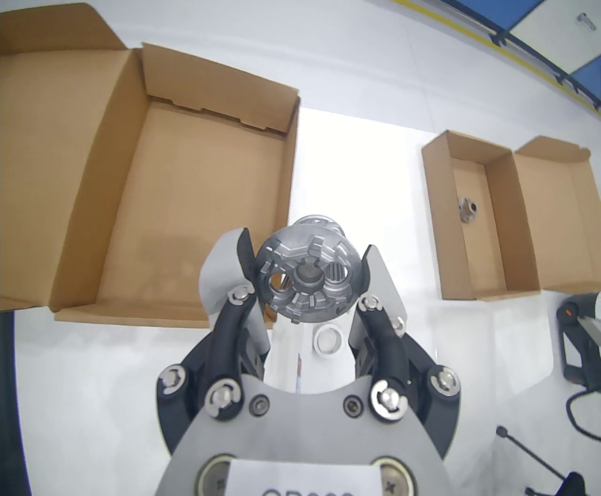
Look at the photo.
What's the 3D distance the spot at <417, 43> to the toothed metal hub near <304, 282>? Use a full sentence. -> The spot at <417, 43> and the toothed metal hub near <304, 282> sit about 2.039 m from each other.
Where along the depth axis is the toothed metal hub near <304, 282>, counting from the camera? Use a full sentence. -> In camera coordinates, the toothed metal hub near <304, 282> has a depth of 0.123 m.
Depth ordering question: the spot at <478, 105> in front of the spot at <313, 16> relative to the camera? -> no
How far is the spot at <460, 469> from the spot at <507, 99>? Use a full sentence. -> The direct distance between the spot at <460, 469> and the spot at <507, 99> works out to 2.434 m.
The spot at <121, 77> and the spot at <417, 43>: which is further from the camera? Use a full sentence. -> Between the spot at <417, 43> and the spot at <121, 77>, the one that lies farther from the camera is the spot at <417, 43>.
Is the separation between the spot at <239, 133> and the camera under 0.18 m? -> no
